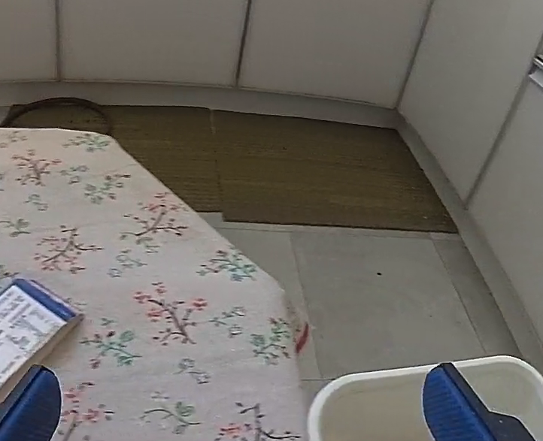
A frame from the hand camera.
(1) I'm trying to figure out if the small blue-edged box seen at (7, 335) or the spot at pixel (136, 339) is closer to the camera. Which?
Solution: The small blue-edged box seen at (7, 335)
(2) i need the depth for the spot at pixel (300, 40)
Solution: Roughly 95 centimetres
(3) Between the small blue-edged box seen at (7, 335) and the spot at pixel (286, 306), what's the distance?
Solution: Roughly 22 centimetres
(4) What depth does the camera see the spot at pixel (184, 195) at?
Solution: Roughly 83 centimetres
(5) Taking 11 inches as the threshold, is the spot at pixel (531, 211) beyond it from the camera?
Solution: Yes
